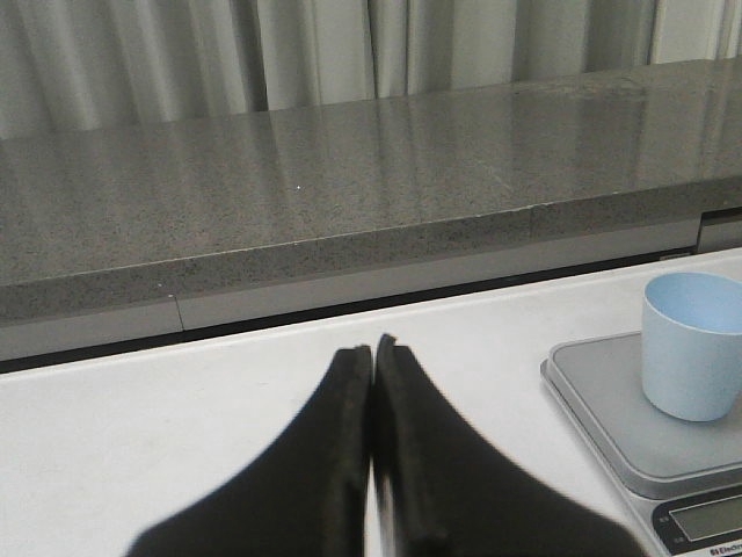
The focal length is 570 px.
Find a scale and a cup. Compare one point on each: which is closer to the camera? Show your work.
Scale: pixel (676, 469), depth ≈ 35.7 cm
Cup: pixel (691, 316), depth ≈ 40.3 cm
Compare the depths: 35.7 < 40.3
Closer: scale
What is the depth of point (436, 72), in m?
1.19
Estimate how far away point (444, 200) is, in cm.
62.6
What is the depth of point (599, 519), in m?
0.06
